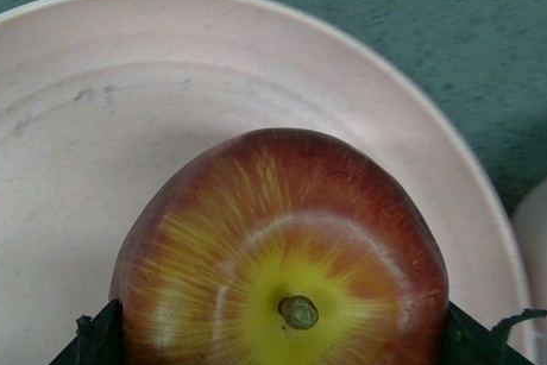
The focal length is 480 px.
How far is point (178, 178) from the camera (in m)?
0.098
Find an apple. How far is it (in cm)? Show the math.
Position in the image: (281, 284)
Edge pixels: (123, 335), (446, 274)
Apparent span = sqrt((446 - 123)^2 + (335 - 274)^2) = 329 px
Actual span: about 6.5 cm
Distance from the camera = focal length * actual span / apparent span = 480 * 6.5 / 329 = 9.5 cm
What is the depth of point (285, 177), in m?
0.092
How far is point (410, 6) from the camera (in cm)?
20.5
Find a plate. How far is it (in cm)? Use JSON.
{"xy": [11, 156], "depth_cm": 15.7}
